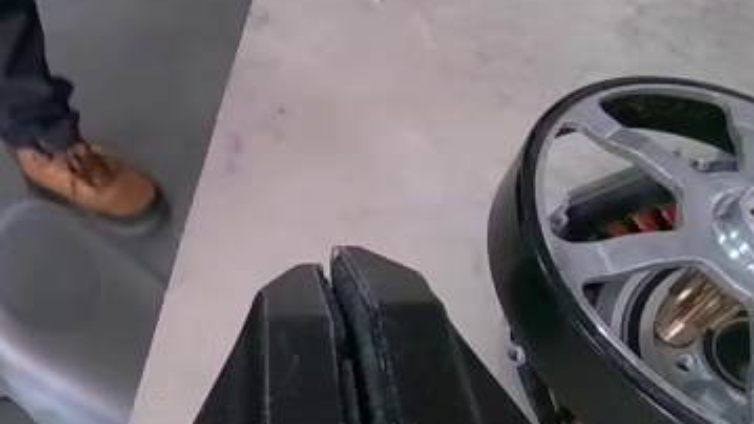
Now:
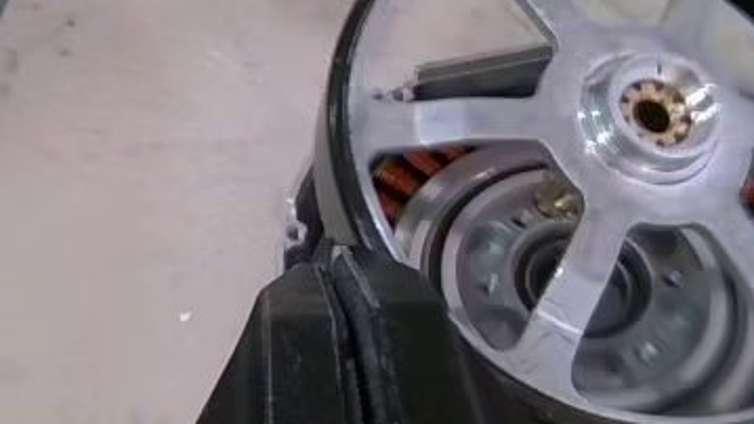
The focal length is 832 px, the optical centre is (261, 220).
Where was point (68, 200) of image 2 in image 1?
[296, 260]
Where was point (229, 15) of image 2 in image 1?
[418, 103]
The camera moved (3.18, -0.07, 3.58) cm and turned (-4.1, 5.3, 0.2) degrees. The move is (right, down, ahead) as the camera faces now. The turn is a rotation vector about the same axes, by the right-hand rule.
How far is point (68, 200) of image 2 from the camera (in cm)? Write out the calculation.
Same point in image 1: (296, 260)
Lens distortion: small
Without the rotation = (296, 260) rotated by (4.1, -5.3, -0.2) degrees = (219, 200)
Parallax in x = 219 - 68 = 151 px
Pixels from centre = 219 - 261 = -42 px
Depth = (focal length * move right - pixels from centre * move ahead) / parallax = (832 * 3.18 - (-42) * 3.58) / 151 = (2645.76 - (-150.36)) / 151 = 2796.12 / 151 = 18.5 cm
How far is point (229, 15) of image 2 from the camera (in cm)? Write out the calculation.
Same point in image 1: (418, 103)
Lens distortion: small
Without the rotation = (418, 103) rotated by (4.1, -5.3, -0.2) degrees = (340, 43)
Parallax in x = 340 - 229 = 111 px
Pixels from centre = 340 - 261 = 79 px
Depth = (focal length * move right - pixels from centre * move ahead) / parallax = (832 * 3.18 - 79 * 3.58) / 111 = (2645.76 - 282.82) / 111 = 2362.94 / 111 = 21.3 cm
